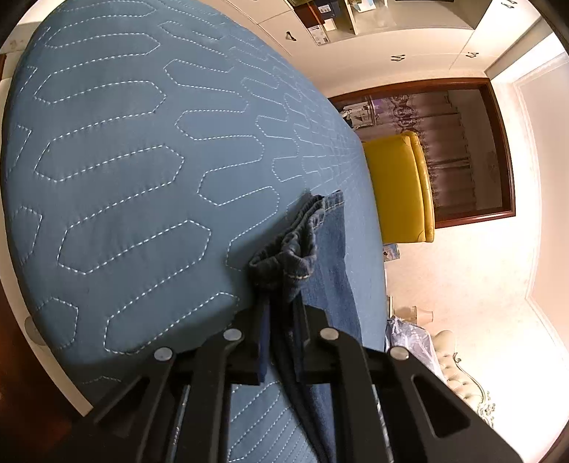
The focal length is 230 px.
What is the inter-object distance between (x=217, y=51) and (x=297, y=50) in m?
1.487

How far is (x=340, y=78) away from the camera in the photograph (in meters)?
1.689

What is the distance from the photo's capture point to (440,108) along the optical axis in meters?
1.974

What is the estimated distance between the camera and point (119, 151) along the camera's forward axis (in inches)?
2.90

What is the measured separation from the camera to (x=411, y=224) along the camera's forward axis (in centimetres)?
147.9

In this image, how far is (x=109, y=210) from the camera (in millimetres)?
69

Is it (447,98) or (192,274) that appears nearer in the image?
(192,274)

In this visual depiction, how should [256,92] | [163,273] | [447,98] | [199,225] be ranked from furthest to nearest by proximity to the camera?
[447,98]
[256,92]
[199,225]
[163,273]

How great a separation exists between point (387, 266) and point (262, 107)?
2.457 metres

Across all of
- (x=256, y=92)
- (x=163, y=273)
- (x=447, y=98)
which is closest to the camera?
(x=163, y=273)

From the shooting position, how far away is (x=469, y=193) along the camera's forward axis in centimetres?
203.4

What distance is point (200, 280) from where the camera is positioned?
0.108m

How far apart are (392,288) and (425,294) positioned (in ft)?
1.374

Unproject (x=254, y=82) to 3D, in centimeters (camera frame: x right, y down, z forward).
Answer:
(-2.8, -14.5, 18.4)

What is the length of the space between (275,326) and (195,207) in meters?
0.078

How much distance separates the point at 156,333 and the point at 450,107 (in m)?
3.196

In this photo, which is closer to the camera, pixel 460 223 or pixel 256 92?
pixel 256 92

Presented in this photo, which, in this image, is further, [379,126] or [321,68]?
[379,126]

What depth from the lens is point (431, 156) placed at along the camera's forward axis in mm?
2187

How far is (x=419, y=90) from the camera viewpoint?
71.15 inches

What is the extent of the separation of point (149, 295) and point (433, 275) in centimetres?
269.5

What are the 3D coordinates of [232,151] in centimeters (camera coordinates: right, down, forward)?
(-3.6, -5.5, 14.6)

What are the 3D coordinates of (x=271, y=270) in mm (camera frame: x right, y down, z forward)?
(-7, 21, 123)
